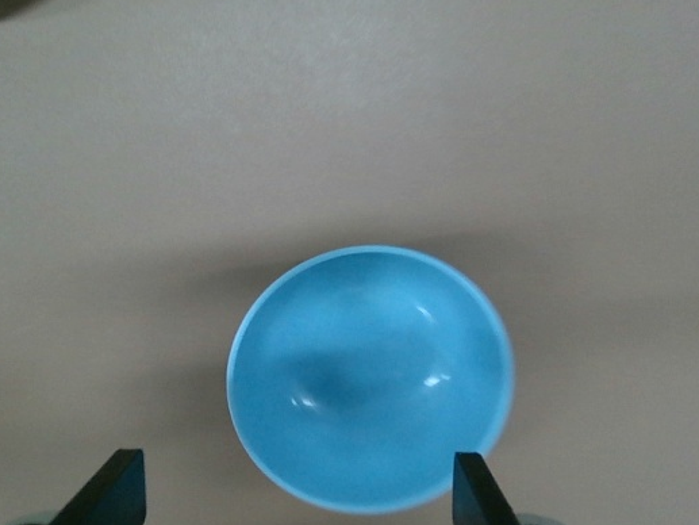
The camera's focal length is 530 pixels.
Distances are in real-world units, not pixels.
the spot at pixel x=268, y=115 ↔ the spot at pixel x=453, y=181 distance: 4.0 in
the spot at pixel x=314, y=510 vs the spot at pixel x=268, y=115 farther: the spot at pixel x=314, y=510
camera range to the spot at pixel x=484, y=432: 10.3 in
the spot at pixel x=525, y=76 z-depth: 10.7 in
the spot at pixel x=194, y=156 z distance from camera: 10.4 in
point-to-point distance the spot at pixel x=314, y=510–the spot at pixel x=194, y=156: 8.6 in
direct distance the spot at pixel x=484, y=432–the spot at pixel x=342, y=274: 4.2 in
